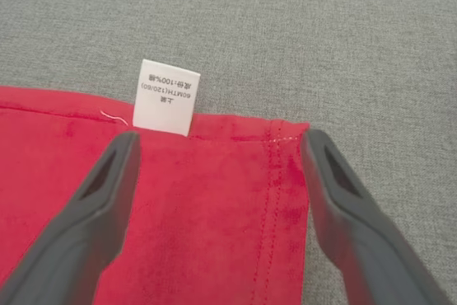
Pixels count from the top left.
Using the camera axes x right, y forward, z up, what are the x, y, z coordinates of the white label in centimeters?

(-2.9, 17.6, 1.4)

